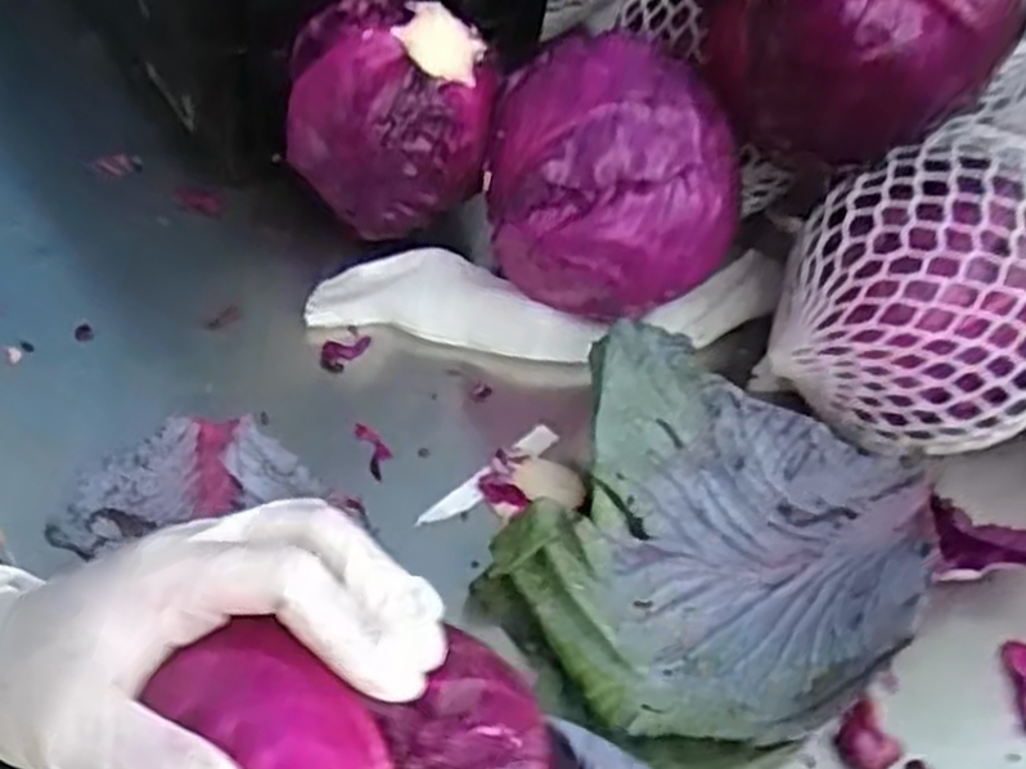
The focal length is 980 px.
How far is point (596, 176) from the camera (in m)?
0.439
